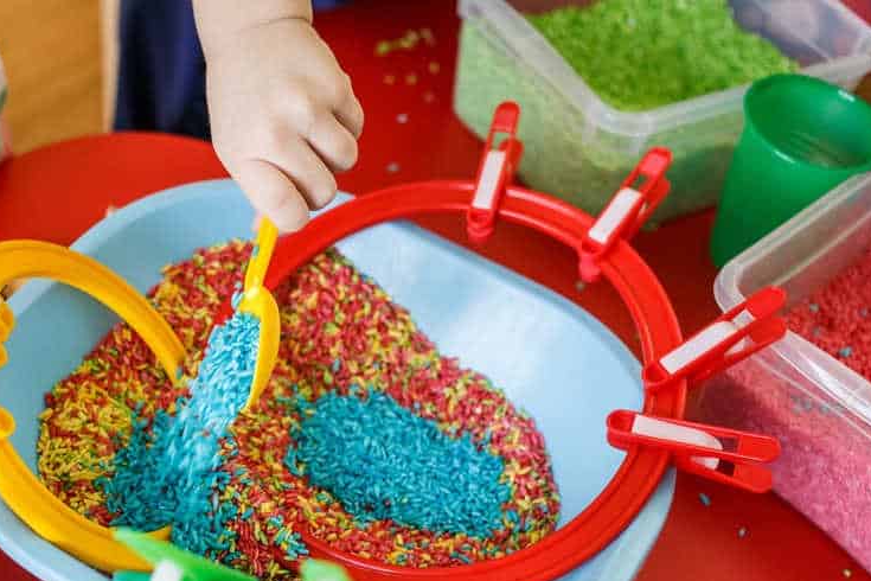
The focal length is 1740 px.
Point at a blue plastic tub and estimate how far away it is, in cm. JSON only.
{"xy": [459, 324], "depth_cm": 88.1}
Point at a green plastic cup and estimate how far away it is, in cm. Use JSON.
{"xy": [793, 155], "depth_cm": 90.6}
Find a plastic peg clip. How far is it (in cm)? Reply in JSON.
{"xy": [700, 447], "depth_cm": 77.6}
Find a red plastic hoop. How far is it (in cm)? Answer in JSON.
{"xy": [635, 460], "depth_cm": 78.5}
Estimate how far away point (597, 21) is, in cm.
102.8
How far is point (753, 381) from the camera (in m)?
0.838
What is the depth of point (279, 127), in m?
0.787
